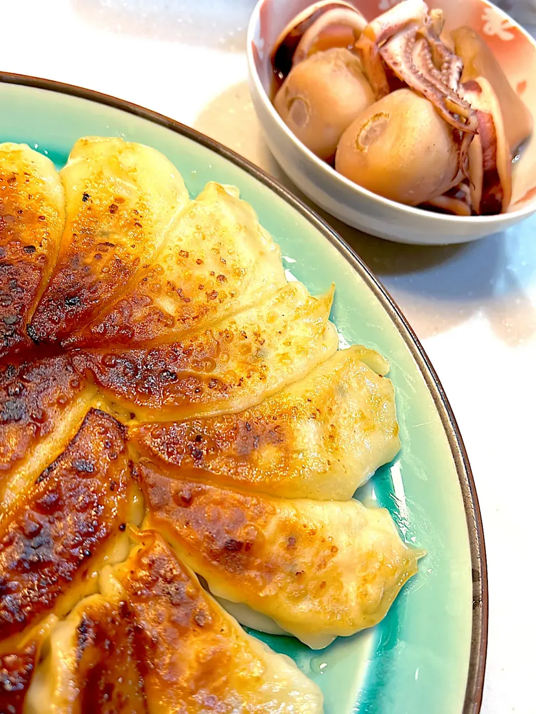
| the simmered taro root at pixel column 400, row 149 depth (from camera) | 321 mm |
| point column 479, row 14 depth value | 382 mm |
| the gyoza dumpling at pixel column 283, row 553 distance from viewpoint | 261 mm |
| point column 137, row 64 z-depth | 393 mm |
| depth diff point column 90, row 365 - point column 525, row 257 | -123 mm |
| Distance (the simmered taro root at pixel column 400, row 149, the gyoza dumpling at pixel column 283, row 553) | 158 mm |
